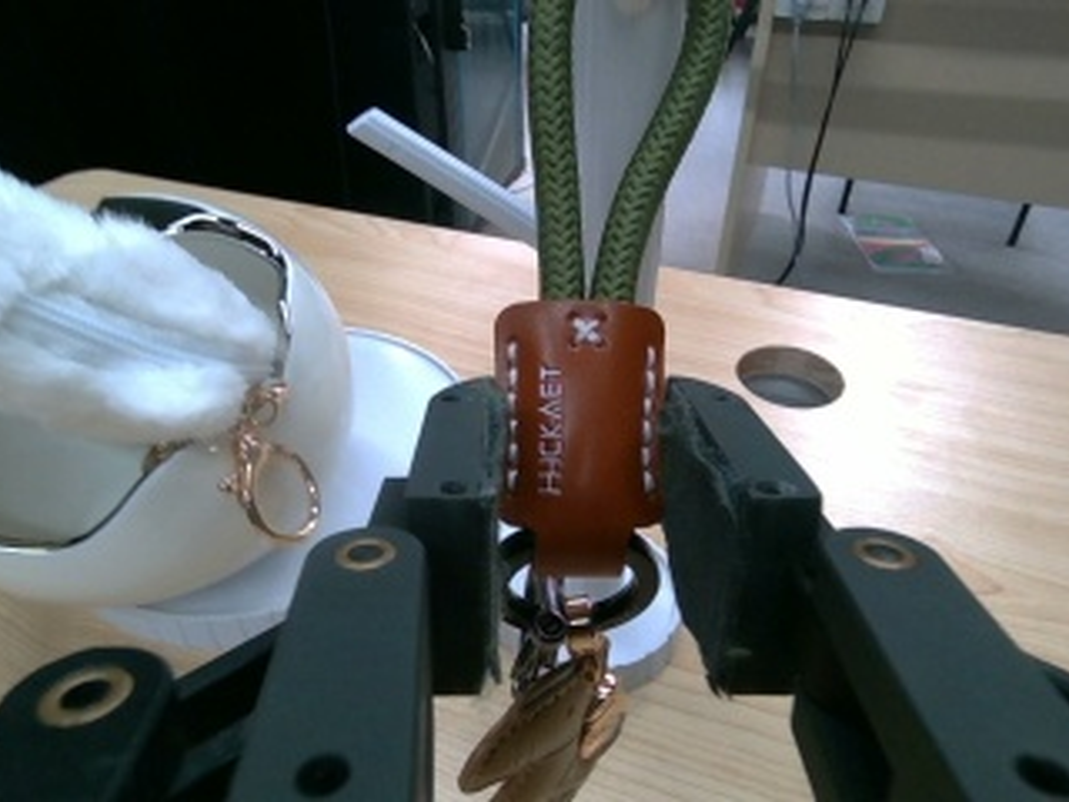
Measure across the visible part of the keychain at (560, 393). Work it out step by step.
True size ≈ 2.2 cm
Edge pixels: (501, 386), (660, 406)
Apparent size = √((660 - 501)² + (406 - 386)²) = 160 px
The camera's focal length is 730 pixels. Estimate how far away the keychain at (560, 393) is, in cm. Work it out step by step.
Depth = focal length × true size / apparent size = 730 × 2.2 / 160 = 10.0 cm
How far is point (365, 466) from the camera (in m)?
0.286
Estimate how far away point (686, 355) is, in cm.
36.1
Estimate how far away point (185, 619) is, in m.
0.234
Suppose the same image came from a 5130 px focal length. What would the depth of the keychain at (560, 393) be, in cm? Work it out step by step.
Depth = focal length × true size / apparent size = 5130 × 2.2 / 160 = 70.5 cm
